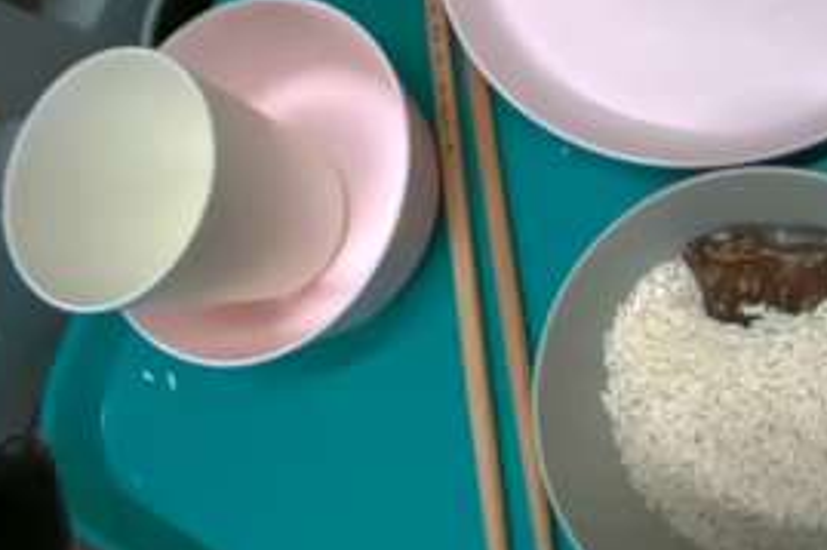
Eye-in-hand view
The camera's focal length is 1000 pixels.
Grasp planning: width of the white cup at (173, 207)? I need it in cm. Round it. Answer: Something like 7 centimeters.
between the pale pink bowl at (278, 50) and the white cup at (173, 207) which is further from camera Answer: The pale pink bowl lies farther out.
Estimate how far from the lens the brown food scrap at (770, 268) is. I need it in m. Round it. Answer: About 0.27 meters.
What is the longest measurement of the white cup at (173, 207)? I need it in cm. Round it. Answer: Approximately 10 centimeters.
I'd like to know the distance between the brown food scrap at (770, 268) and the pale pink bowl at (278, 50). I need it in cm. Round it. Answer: Around 18 centimeters.
